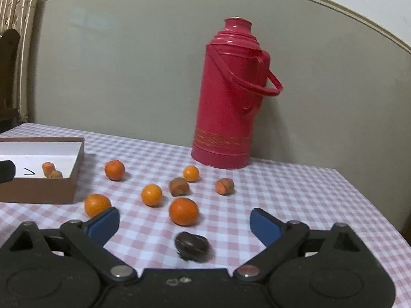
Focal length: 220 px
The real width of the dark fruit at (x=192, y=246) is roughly 4.2 centimeters.
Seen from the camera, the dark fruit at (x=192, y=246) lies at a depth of 22.1 centimeters.
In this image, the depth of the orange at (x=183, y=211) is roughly 28.4 centimeters.
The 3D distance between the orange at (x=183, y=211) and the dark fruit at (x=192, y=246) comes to 6.8 centimeters.
